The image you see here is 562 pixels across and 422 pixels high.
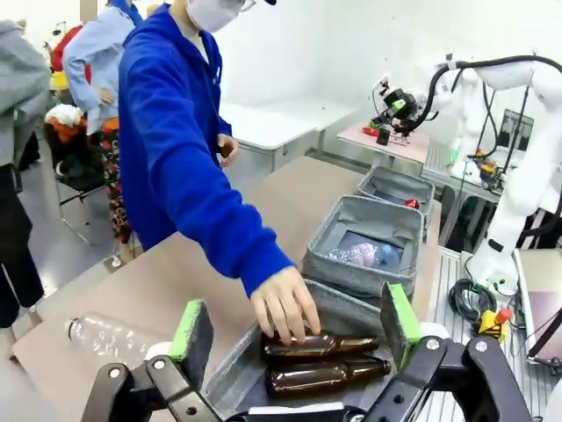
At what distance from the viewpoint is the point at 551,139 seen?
0.616m

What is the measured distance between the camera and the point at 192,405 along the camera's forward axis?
7.6 cm

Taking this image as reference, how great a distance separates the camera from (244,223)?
1.498 feet

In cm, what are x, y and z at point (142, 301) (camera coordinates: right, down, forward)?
(-25.8, 15.9, 54.1)

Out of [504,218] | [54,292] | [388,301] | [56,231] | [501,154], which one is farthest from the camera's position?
[501,154]

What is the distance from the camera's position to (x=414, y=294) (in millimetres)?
659

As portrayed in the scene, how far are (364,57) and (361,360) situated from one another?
126.04 inches

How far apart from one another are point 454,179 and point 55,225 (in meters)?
2.705

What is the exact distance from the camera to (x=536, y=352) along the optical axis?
512 mm

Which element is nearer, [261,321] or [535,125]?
[261,321]

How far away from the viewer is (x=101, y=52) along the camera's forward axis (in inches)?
46.26

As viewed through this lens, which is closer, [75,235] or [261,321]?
[261,321]

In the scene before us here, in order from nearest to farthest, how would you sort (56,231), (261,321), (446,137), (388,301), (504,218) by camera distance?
(388,301), (261,321), (504,218), (56,231), (446,137)

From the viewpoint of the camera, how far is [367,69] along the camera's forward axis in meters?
2.998

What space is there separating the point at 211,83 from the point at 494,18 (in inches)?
113.58

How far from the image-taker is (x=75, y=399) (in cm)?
34.2

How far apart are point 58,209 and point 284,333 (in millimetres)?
2374

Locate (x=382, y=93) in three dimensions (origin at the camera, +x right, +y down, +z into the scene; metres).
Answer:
(0.316, -0.382, 0.916)

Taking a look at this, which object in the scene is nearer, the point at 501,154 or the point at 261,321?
the point at 261,321

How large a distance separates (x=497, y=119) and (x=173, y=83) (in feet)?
9.646

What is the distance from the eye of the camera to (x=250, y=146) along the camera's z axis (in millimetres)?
1449

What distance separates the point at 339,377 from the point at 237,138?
1.210 meters

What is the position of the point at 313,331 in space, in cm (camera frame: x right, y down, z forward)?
(4.5, 16.6, 43.5)
